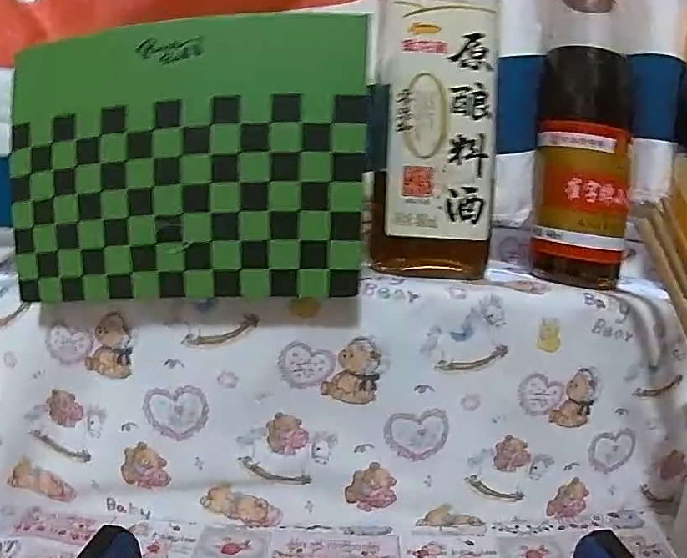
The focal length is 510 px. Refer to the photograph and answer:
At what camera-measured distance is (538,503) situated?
0.280m

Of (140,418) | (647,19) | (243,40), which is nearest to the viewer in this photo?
(243,40)

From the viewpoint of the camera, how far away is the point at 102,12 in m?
0.268

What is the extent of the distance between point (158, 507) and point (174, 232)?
165 mm

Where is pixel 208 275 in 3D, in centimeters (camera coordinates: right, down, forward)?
(-6.1, -0.3, 22.7)

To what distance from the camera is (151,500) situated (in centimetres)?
26.6

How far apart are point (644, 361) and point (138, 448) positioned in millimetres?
300

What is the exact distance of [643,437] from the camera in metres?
0.277

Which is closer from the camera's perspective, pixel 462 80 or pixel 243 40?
pixel 243 40

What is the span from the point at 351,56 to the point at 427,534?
0.257m

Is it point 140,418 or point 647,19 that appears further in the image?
point 647,19

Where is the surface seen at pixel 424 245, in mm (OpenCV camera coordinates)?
(44, -19, 282)

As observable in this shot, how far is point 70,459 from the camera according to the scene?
0.259 metres

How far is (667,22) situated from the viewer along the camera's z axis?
278mm

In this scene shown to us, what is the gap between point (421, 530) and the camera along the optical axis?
0.892ft

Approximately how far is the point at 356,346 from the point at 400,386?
1.27 inches

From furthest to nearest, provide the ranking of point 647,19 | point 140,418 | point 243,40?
point 647,19
point 140,418
point 243,40

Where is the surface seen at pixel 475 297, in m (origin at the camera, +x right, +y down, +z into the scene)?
(0.067, 0.008, 0.257)

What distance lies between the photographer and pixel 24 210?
0.215m

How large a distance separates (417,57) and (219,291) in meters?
0.163

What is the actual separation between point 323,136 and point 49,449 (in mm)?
232

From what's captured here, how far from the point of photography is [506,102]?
0.985 ft

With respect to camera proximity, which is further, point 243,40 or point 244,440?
point 244,440
